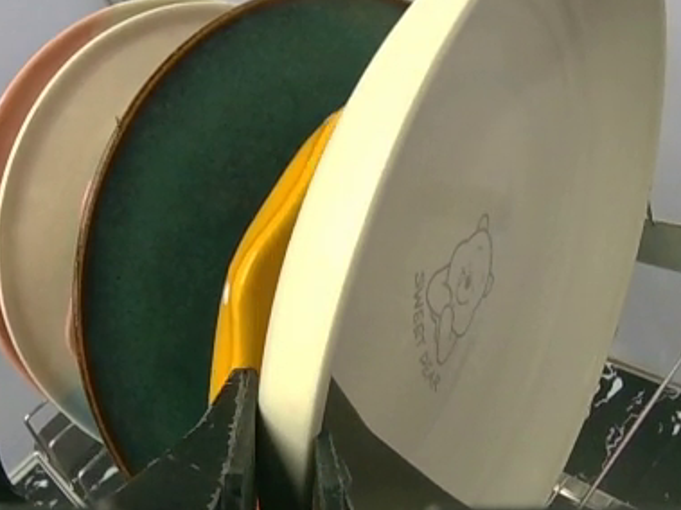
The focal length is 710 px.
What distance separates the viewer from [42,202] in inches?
10.39

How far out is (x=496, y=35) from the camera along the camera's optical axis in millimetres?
182

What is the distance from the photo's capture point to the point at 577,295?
0.831 feet

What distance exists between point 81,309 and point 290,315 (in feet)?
0.366

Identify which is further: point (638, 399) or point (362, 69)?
point (638, 399)

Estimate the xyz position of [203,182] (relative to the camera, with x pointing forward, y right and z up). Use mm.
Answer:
(223, -44, 23)

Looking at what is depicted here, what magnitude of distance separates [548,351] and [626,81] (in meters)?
0.092

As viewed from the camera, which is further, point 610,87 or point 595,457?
point 595,457

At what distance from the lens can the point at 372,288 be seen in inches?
6.54

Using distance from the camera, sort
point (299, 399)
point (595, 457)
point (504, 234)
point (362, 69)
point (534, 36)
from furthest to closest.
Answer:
point (595, 457), point (362, 69), point (504, 234), point (534, 36), point (299, 399)

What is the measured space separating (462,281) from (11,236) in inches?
6.60

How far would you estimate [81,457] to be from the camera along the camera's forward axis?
0.330 m

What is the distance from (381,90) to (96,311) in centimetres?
12.7

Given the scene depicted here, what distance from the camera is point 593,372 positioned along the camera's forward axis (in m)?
0.257

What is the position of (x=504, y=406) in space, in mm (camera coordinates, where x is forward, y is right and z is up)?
(239, 55, -51)

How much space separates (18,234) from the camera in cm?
25.9

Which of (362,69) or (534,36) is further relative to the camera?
(362,69)

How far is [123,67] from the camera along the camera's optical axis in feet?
0.916

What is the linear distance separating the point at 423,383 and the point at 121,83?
174 mm

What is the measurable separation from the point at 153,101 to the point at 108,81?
0.266 ft

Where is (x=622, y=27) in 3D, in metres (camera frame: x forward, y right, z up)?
(0.211, 0.081, 0.065)

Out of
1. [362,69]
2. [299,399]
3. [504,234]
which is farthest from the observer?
[362,69]

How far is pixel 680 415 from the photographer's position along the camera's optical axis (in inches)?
25.25
